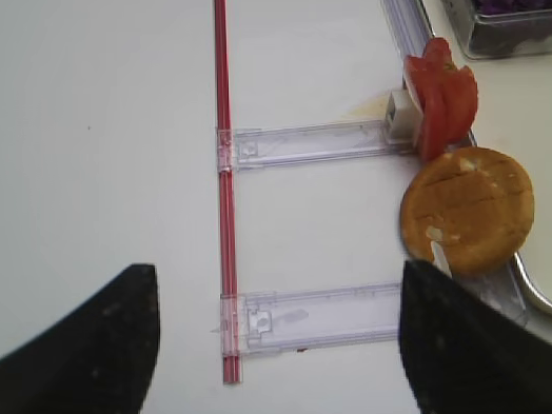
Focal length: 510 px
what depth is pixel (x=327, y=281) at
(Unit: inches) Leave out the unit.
13.8
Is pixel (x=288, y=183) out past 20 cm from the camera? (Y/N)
Y
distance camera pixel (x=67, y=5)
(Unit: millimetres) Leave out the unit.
511
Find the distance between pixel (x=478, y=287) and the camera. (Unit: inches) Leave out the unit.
13.3
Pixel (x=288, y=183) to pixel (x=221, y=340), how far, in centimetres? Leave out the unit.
12.5
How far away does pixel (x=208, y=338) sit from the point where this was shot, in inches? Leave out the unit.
13.2
